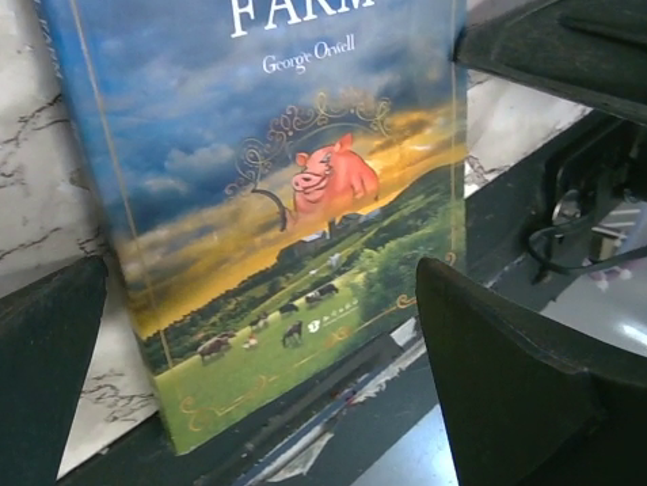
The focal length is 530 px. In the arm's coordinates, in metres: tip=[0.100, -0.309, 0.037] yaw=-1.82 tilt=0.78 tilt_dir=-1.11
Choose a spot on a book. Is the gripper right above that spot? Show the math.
Book: at (251, 26)
Spot straight below the gripper: (220, 243)
Error right in the picture ≈ 0.012 m
Error up in the picture ≈ 0.063 m
Picture right, in the arm's axes = (cos(yaw), sin(yaw)) = (cos(-1.82), sin(-1.82)) = (-0.247, -0.969)
Picture up, in the arm's axes = (-sin(yaw), cos(yaw)) = (0.969, -0.247)
Move = error right · picture right + error up · picture up = 0.012 · (-0.247, -0.969) + 0.063 · (0.969, -0.247) = (0.058, -0.027) m
Target = tip + move = (0.100, -0.309) + (0.058, -0.027) = (0.158, -0.336) m
Length of the move = √(0.058² + (-0.027)²) = 0.064 m
Lined up (within 0.02 m)? 0.064 ≥ 0.02, so no
